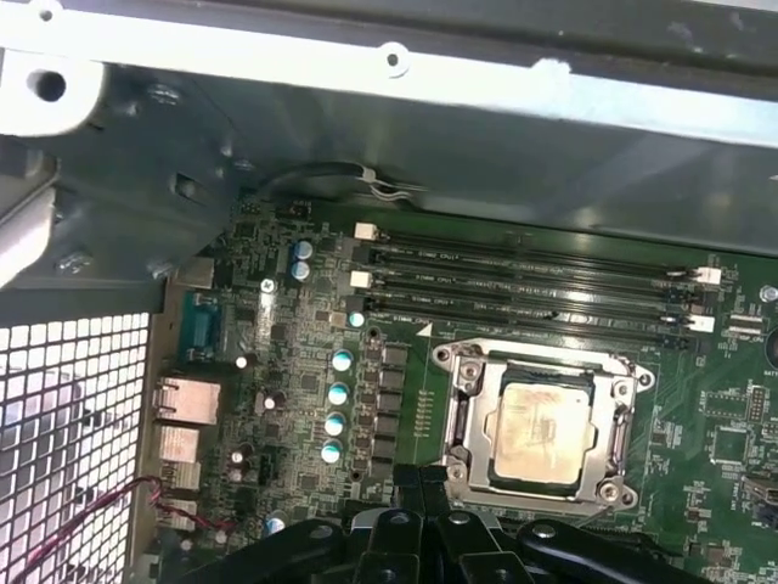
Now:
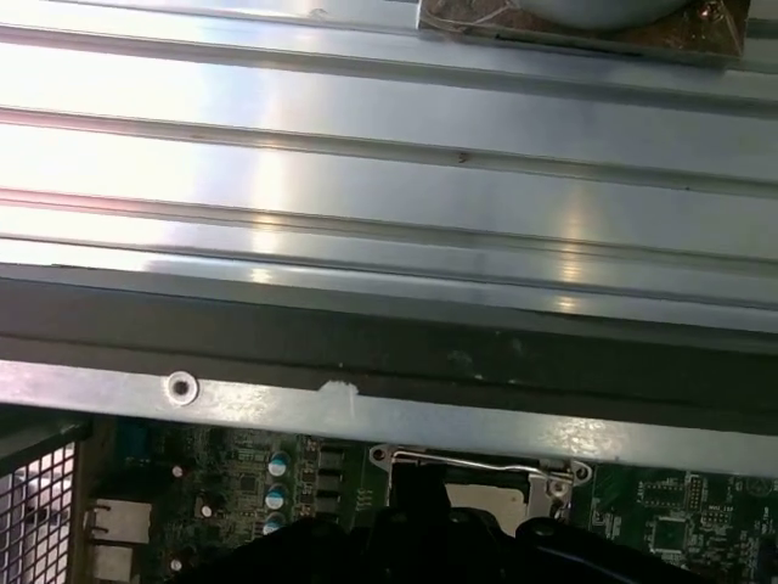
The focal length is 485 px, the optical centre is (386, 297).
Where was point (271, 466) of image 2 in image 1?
[335, 361]
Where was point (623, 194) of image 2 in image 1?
hidden
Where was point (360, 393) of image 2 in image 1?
[573, 72]
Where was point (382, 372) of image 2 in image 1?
[597, 49]
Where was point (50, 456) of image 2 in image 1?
[129, 318]
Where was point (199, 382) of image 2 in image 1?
[411, 55]
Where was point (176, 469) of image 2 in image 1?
[240, 360]
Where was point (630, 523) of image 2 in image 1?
[691, 432]
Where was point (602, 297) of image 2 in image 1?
hidden
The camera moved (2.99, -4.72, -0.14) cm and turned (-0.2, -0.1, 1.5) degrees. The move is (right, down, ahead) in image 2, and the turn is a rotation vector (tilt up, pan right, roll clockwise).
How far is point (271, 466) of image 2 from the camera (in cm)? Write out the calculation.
Same point in image 1: (335, 361)
Lens distortion: small
With the camera's turn undone = (335, 361) rotated by (0.2, 0.1, -1.5) degrees = (338, 361)
Parallax in y = 361 − 466 = -105 px
Pixels from centre = 361 − 297 = 64 px
Depth = (focal length × move down − pixels from centre × move ahead) / parallax = (485 × (-4.72) − 64 × (-0.14)) / (-105) = (-2289.2 − (-8.96)) / (-105) = -2280.24 / (-105) = 21.7 cm
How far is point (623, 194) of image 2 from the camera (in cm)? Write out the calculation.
Same point in image 1: hidden, so can't triangulate
Depth ≈ 24.9 cm
